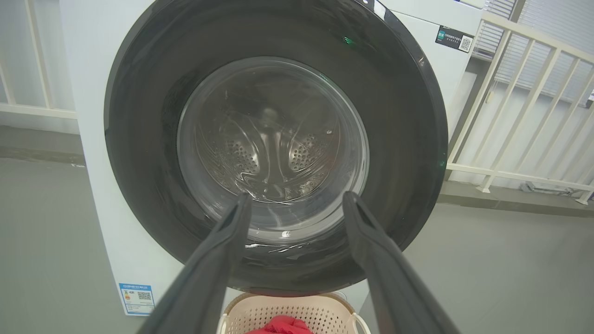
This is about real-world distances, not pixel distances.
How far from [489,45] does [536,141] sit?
2.714 ft

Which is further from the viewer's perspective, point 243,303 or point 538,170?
point 538,170

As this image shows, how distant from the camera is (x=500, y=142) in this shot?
61.34 inches

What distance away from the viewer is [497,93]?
1.414 meters

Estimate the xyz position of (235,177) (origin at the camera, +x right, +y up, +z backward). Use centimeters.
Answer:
(-12.5, 0.6, -44.9)

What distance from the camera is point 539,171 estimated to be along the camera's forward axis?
5.526ft

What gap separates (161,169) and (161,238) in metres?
0.131

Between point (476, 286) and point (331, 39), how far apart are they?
3.507 feet

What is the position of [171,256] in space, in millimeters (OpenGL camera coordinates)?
(-268, -160, -469)

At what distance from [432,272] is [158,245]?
980 millimetres

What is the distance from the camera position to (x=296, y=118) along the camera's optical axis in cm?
40.8

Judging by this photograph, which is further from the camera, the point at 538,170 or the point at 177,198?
the point at 538,170

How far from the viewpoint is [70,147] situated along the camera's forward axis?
1105mm

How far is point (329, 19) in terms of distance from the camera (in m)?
0.278

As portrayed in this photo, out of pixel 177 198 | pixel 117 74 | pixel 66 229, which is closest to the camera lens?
pixel 117 74

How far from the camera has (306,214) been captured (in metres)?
0.469

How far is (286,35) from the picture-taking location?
0.981ft

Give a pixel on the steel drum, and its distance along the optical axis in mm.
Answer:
(273,153), 438 mm
